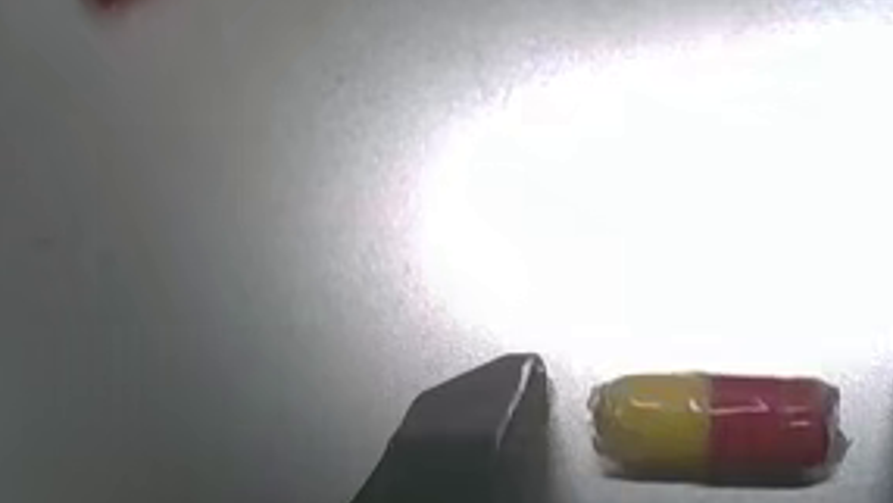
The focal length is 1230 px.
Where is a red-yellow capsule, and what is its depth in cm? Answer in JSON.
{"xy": [716, 429], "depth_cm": 10.2}
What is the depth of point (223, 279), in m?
0.112
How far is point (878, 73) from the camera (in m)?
0.112
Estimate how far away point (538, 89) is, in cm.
11.4
